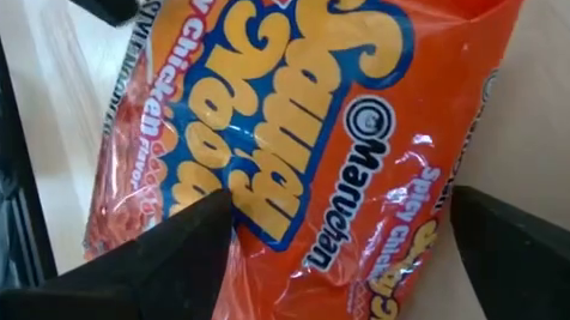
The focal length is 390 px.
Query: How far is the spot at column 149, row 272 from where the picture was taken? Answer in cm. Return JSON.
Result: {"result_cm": 6.4}
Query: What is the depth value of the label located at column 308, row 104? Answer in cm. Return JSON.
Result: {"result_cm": 8.9}
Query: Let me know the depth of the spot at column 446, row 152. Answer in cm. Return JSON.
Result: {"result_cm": 8.5}
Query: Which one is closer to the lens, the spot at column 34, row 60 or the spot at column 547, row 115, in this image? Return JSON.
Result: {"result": "spot at column 547, row 115"}
